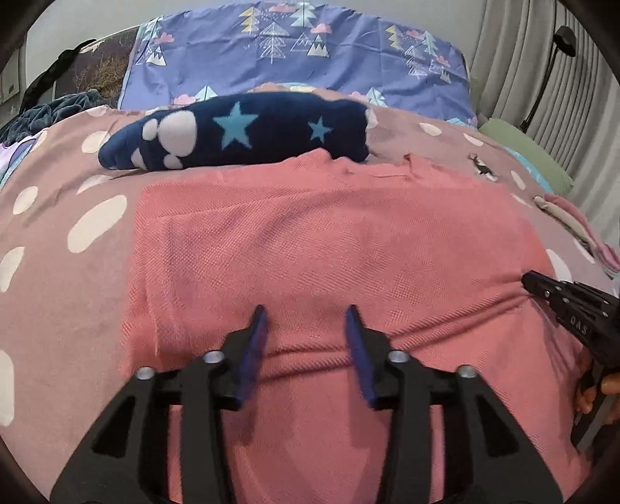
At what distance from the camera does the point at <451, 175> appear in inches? 9.6
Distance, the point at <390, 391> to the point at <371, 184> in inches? 6.8
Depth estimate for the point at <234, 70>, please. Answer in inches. 23.8
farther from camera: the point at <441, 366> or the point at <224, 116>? point at <224, 116>
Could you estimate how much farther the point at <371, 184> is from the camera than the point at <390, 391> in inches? 5.3
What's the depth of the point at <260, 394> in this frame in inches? 3.5
